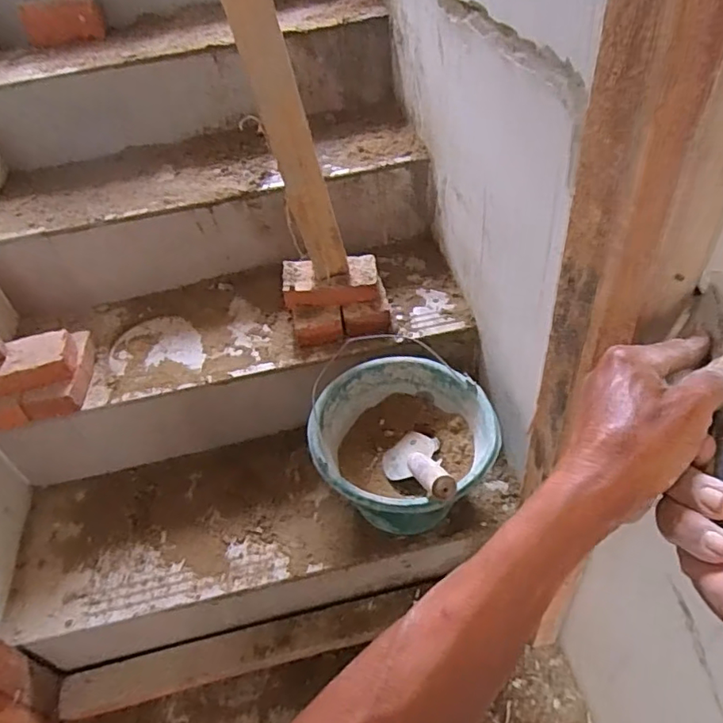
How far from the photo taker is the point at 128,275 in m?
1.017

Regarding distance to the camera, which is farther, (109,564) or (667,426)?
(109,564)

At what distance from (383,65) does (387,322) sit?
57.0cm

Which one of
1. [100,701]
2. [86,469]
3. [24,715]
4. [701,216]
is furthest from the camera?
[86,469]

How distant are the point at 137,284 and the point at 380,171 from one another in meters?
0.497

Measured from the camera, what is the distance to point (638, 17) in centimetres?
33.2

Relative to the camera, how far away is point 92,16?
1.100 m

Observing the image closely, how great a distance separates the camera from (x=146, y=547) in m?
0.886

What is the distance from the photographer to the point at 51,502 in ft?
3.088

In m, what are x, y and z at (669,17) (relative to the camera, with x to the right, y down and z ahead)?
(0.174, -0.195, 0.310)

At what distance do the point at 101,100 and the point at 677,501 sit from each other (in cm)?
117.6

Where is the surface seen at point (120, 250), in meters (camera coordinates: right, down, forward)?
(-0.432, -0.201, 0.991)

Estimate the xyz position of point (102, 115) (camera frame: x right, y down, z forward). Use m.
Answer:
(-0.507, -0.483, 1.076)

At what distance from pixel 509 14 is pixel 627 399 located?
485 mm

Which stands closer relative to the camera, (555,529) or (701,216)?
(555,529)

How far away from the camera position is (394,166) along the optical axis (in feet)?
3.268

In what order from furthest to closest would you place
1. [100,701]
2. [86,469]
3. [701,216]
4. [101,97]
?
[101,97]
[86,469]
[100,701]
[701,216]

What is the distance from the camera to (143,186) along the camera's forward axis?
1029 mm

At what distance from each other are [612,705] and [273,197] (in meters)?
0.942

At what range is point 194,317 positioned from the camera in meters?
1.016

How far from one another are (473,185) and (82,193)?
27.63 inches

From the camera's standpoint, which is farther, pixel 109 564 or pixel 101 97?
pixel 101 97

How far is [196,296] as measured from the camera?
106.7cm
